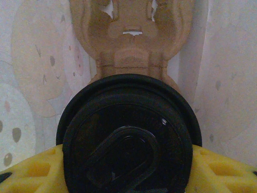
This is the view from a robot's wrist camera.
Operator: For the fingers to point straight at the coffee @ (128,137), how much horizontal and vertical travel is needed?
Robot: Left: 1 millimeter, then up: 21 millimeters.
Operator: Along the viewing direction, how far away is the coffee @ (128,137)?
Robot: 76 millimeters.
